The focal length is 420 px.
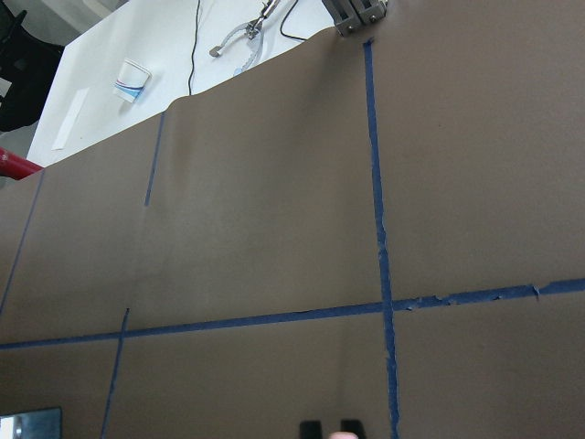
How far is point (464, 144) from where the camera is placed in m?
0.43

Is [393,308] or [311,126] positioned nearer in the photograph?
[393,308]

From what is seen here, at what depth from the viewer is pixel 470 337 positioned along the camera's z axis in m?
0.36

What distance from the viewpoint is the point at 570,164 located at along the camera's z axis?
366 mm

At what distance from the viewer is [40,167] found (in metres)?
1.21

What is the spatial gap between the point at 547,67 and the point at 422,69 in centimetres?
12.9

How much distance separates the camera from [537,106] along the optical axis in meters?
0.40

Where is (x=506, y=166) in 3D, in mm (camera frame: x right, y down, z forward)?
(200, -48, 395)

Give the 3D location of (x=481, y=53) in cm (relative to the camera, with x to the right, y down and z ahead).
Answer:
(20.2, -17.8, 45.5)

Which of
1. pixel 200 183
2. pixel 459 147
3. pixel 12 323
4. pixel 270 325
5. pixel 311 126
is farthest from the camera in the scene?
pixel 12 323

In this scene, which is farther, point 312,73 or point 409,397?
point 312,73

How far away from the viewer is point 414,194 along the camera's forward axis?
0.44m

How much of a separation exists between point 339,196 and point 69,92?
1.20 meters

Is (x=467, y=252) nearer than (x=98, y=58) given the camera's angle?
Yes

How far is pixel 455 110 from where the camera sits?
1.466 feet

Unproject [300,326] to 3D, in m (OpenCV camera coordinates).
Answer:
(0.007, 0.116, 0.455)

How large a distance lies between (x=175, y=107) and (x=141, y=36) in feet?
1.94

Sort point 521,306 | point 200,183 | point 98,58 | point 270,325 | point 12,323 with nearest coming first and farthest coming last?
point 521,306 → point 270,325 → point 200,183 → point 12,323 → point 98,58

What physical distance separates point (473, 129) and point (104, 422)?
585 mm

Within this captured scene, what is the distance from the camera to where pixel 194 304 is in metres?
0.56

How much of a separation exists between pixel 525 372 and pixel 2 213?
1135 millimetres

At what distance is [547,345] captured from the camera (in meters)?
0.33

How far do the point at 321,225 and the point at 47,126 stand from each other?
120.9cm
